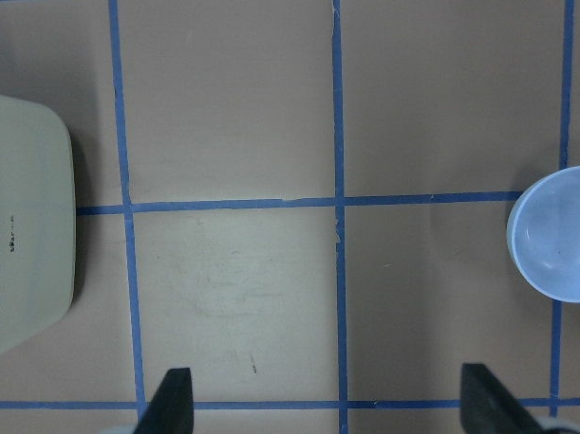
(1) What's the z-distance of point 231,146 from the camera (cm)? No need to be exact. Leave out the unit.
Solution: 49
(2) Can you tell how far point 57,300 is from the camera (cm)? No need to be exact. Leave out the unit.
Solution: 47
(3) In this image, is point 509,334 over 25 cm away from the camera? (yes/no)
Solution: yes
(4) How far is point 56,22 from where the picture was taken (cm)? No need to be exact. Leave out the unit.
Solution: 48
